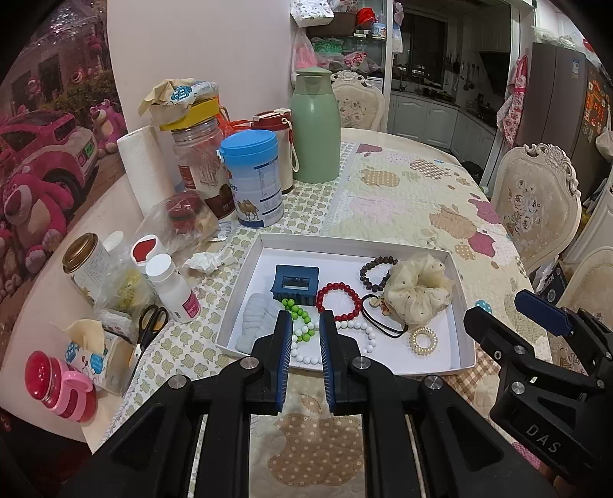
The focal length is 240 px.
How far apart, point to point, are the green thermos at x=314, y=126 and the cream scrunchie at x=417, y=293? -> roughly 405mm
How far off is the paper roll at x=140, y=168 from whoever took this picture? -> roughly 334mm
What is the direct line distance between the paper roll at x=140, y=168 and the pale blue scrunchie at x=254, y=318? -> roughly 346mm
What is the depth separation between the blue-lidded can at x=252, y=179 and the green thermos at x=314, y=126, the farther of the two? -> roughly 87mm
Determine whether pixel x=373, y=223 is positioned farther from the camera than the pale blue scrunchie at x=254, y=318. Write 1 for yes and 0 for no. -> 1
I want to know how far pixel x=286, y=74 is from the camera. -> roughly 1069mm
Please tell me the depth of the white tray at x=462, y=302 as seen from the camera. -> roughly 295mm
